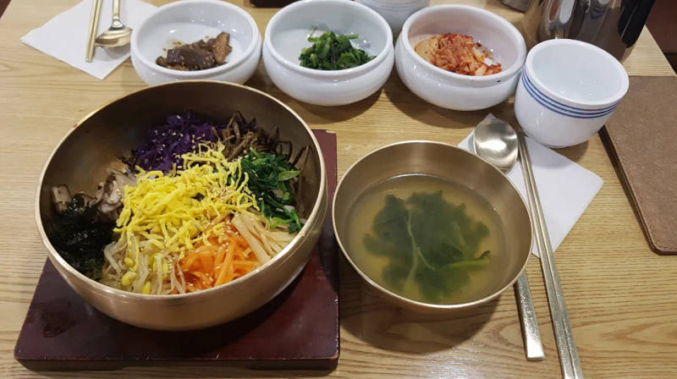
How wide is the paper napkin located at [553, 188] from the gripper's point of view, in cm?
Maybe 10.1 cm.
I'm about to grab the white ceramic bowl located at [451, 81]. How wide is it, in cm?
It's about 10.3 cm across.
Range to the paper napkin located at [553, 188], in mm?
That's 467 mm.
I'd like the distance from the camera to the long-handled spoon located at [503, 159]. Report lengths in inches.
About 18.7 in from the camera.
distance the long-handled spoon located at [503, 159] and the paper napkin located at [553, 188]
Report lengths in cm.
Estimated: 4.2 cm.
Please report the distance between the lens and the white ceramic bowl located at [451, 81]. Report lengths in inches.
19.1 in or so.
